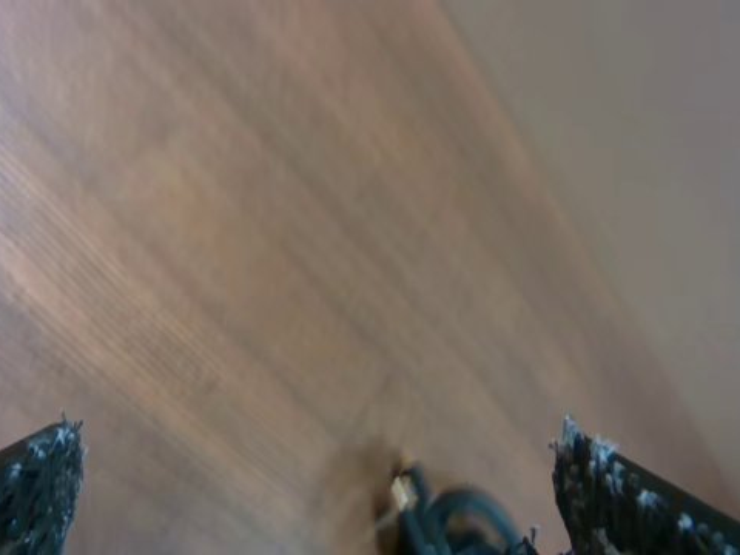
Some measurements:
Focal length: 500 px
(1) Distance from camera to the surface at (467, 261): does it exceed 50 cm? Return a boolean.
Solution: false
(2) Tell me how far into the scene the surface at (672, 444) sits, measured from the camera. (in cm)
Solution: 56.4 cm
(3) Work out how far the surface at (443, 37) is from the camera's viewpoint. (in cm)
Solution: 41.0 cm
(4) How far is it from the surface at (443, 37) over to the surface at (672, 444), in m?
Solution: 0.484 m
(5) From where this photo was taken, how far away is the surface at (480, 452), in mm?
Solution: 321 mm
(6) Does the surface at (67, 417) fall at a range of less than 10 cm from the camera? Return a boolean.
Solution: false
